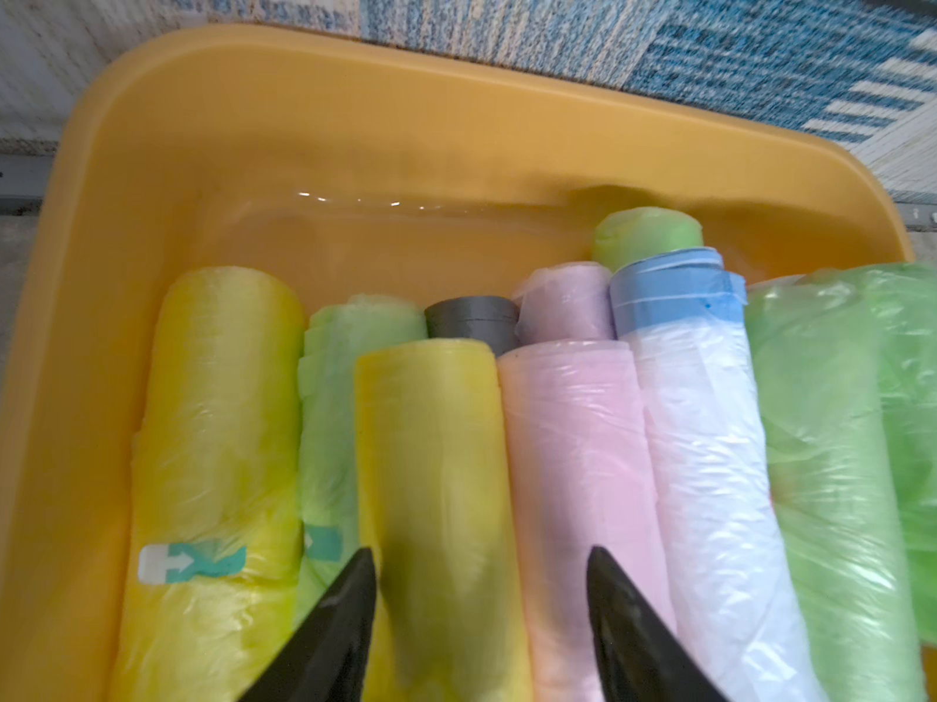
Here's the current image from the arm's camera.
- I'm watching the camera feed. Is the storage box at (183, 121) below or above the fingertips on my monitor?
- above
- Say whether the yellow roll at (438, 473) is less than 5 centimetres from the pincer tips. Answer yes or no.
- yes
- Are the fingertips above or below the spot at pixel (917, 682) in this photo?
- above
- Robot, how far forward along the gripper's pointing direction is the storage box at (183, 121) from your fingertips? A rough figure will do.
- ~0.09 metres
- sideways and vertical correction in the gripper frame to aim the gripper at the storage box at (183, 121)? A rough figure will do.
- left: 0.10 metres and up: 0.09 metres
